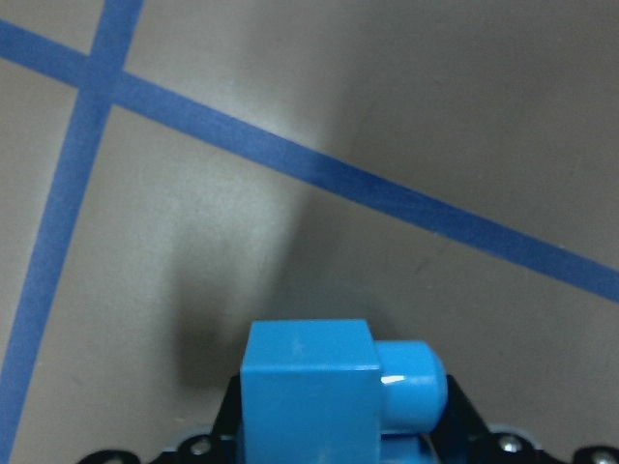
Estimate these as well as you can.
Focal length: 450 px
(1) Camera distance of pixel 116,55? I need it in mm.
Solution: Approximately 127 millimetres.
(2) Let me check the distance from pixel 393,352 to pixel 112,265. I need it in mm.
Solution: Approximately 91 millimetres.
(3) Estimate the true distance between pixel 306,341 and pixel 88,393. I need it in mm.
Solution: Approximately 81 millimetres.
